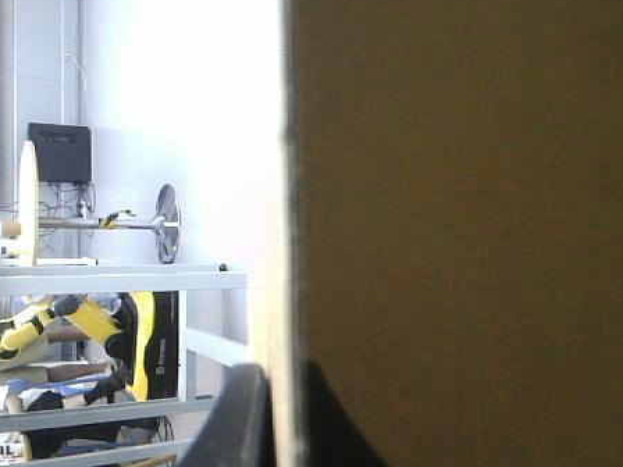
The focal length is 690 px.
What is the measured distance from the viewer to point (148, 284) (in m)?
1.859

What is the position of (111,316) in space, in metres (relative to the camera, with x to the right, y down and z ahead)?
(-1.043, 0.434, 3.548)

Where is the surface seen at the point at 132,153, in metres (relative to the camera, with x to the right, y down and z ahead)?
(-1.132, -0.508, 4.303)

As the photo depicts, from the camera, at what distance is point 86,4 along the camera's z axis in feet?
17.441

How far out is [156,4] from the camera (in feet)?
12.805

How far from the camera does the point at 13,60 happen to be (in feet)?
16.738

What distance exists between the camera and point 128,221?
3751mm

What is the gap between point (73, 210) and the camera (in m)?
5.165

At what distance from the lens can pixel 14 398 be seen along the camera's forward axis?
3.495m

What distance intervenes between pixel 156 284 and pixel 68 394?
1.964 meters

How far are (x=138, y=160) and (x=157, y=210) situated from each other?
59.5cm

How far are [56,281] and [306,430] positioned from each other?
1.728 m

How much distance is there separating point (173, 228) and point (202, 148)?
1.751ft

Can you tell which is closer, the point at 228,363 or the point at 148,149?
the point at 228,363

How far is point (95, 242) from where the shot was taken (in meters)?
4.679

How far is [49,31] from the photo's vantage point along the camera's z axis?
521.9 cm

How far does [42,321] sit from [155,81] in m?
1.514

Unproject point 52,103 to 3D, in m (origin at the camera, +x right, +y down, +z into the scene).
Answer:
(-2.008, -1.009, 5.245)

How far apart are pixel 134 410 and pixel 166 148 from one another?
1418 mm
